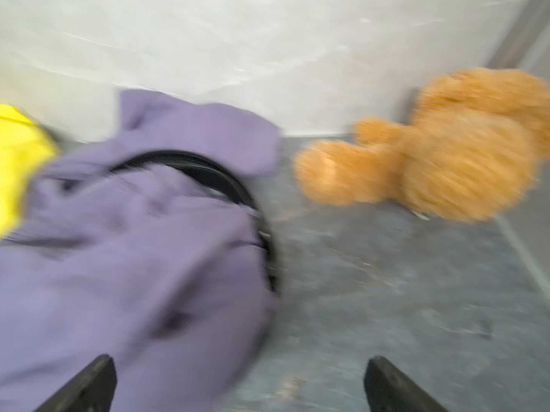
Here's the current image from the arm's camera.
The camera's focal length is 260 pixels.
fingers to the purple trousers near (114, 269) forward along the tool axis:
0.091 meters
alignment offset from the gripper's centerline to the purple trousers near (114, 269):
left by 0.097 meters, down by 0.026 meters
